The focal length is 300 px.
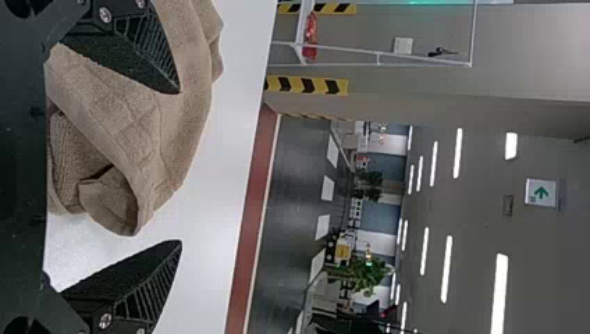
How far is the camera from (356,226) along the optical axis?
14.792 meters

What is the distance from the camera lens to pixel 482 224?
4412 millimetres

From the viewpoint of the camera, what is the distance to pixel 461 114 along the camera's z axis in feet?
7.880

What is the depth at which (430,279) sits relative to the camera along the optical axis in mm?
7110

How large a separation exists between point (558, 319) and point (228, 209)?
10.504 ft

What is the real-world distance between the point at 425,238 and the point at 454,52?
7.351 m

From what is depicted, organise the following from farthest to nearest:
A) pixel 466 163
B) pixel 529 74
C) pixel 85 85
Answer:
pixel 466 163 → pixel 529 74 → pixel 85 85

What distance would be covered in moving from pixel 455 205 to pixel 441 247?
113.8 cm

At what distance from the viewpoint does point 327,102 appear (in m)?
2.542

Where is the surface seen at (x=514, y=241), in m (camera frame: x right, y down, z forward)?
(2.439, 0.861, 3.401)

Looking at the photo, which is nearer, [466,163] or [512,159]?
[512,159]

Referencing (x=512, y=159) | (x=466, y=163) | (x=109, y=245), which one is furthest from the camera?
(x=466, y=163)

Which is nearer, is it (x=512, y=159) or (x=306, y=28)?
(x=306, y=28)

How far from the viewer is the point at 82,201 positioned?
270mm

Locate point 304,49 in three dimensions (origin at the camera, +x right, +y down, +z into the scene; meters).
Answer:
(0.032, -0.820, 2.124)

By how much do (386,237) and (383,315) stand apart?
883.0 cm

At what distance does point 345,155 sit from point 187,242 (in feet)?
34.275

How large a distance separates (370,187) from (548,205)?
12122 millimetres

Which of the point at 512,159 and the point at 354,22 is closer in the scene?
the point at 354,22

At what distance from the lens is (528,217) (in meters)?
3.171

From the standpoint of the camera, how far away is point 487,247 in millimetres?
4116

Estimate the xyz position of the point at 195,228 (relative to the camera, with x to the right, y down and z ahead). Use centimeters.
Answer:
(-16.9, 10.3, 49.1)

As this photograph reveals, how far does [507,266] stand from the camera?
3461 millimetres
